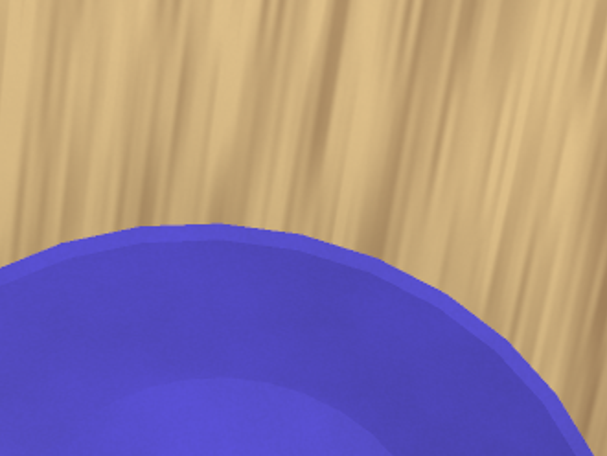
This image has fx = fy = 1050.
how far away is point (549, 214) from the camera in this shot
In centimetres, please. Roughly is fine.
21 centimetres
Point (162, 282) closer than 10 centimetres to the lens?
no
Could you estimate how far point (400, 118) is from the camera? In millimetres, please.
207 millimetres
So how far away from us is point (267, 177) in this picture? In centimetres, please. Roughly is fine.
21 centimetres
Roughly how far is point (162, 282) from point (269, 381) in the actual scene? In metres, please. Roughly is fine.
0.03 metres
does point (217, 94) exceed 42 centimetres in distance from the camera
no
